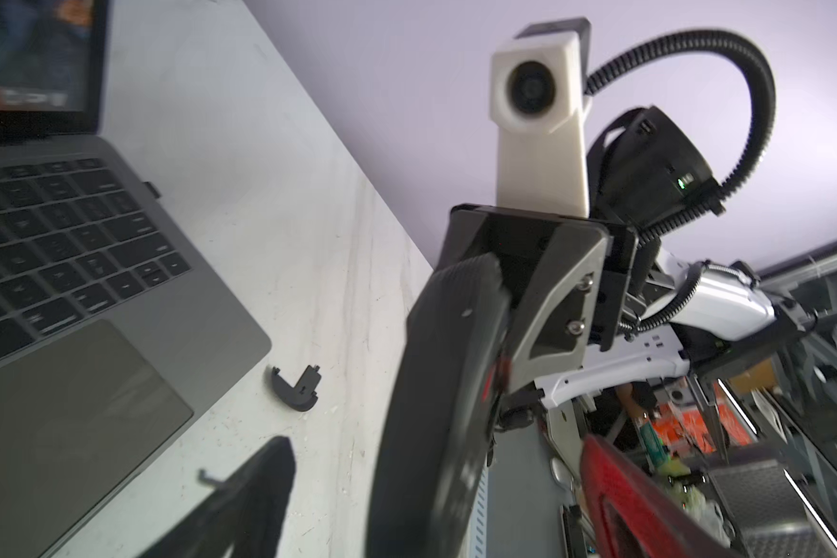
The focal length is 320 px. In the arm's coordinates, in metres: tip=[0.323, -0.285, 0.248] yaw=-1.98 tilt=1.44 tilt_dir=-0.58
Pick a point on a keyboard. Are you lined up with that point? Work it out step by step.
Keyboard: pixel (82, 253)
Where the gripper would land if lowered straight down: (443, 454)
Error right in the image ~ -0.125 m
Error up in the image ~ 0.143 m
Image right, in the arm's axes = (cos(yaw), sin(yaw)) = (cos(-1.98), sin(-1.98)) = (-0.398, -0.917)
Image up, in the arm's axes = (-sin(yaw), cos(yaw)) = (0.917, -0.398)
Move = error right * image right + error up * image up = -0.125 * (-0.398, -0.917) + 0.143 * (0.917, -0.398) = (0.181, 0.058) m
Goal = tip + move = (0.323, -0.285) + (0.181, 0.058) = (0.504, -0.227) m
Distance to move = sqrt(0.181**2 + 0.058**2) = 0.190 m
Lined up (within 0.02 m)? 0.190 >= 0.02, so no
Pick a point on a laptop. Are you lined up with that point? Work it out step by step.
Laptop: pixel (126, 339)
Where the gripper would land if lowered straight down: (443, 454)
Error right in the image ~ -0.071 m
Error up in the image ~ 0.108 m
Image right, in the arm's axes = (cos(yaw), sin(yaw)) = (cos(-1.98), sin(-1.98)) = (-0.398, -0.917)
Image up, in the arm's axes = (-sin(yaw), cos(yaw)) = (0.917, -0.398)
Move = error right * image right + error up * image up = -0.071 * (-0.398, -0.917) + 0.108 * (0.917, -0.398) = (0.127, 0.022) m
Goal = tip + move = (0.323, -0.285) + (0.127, 0.022) = (0.450, -0.263) m
Distance to move = sqrt(0.127**2 + 0.022**2) = 0.129 m
Lined up (within 0.02 m)? 0.129 >= 0.02, so no
